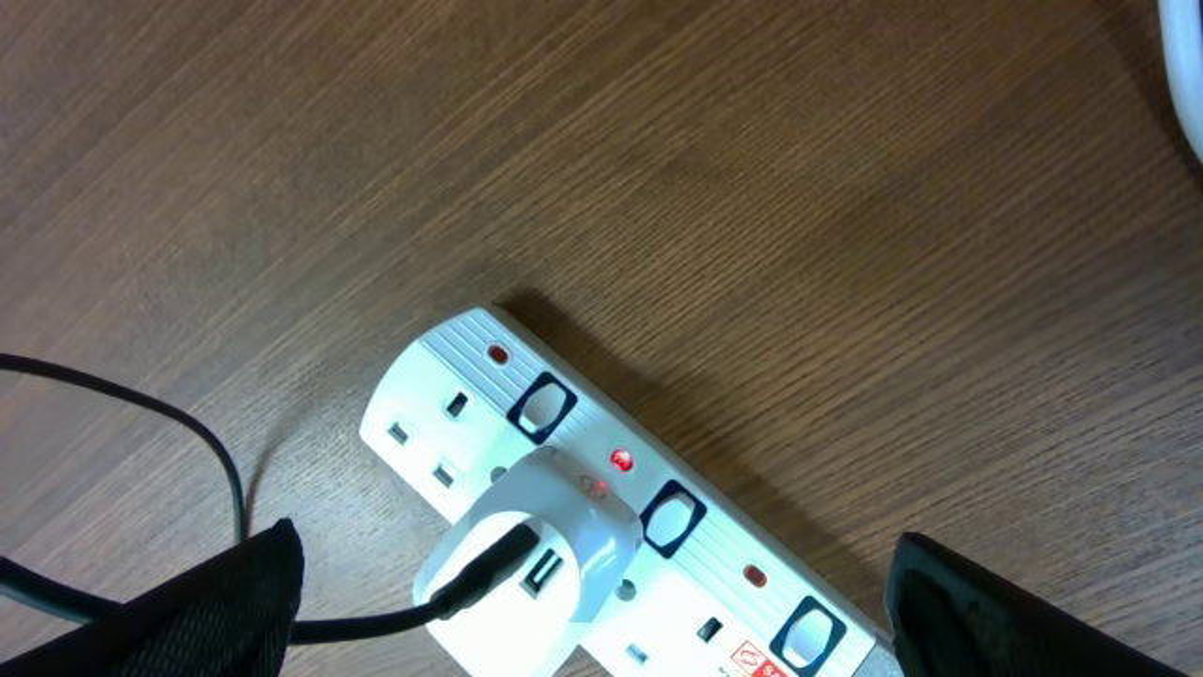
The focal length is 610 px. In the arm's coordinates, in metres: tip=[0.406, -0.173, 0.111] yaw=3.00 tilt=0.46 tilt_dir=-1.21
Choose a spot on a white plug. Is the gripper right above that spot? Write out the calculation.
White plug: pixel (538, 559)
Going straight down, the gripper lands at: (677, 428)
Offset right in the image ≈ -0.030 m
Offset up in the image ≈ -0.028 m
Image right, in the arm's axes = (cos(yaw), sin(yaw)) = (cos(3.00), sin(3.00)) = (-0.990, 0.141)
Image up, in the arm's axes = (-sin(yaw), cos(yaw)) = (-0.141, -0.990)
Move = offset right × image right + offset up × image up = -0.030 × (-0.990, 0.141) + (-0.028) × (-0.141, -0.990) = (0.034, 0.023) m
Goal = tip + move = (0.406, -0.173) + (0.034, 0.023) = (0.440, -0.150) m
Length of the move = √(0.034² + 0.023²) = 0.041 m
Lined up (within 0.02 m)? 0.041 ≥ 0.02, so no
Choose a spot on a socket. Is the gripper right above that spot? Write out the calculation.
Socket: pixel (621, 461)
Going straight down, the gripper lands at: (677, 428)
Offset right in the image ≈ -0.016 m
Offset up in the image ≈ -0.008 m
Image right, in the arm's axes = (cos(yaw), sin(yaw)) = (cos(3.00), sin(3.00)) = (-0.990, 0.141)
Image up, in the arm's axes = (-sin(yaw), cos(yaw)) = (-0.141, -0.990)
Move = offset right × image right + offset up × image up = -0.016 × (-0.990, 0.141) + (-0.008) × (-0.141, -0.990) = (0.017, 0.006) m
Goal = tip + move = (0.406, -0.173) + (0.017, 0.006) = (0.423, -0.167) m
Length of the move = √(0.017² + 0.006²) = 0.018 m
Lined up (within 0.02 m)? 0.018 < 0.02, so yes
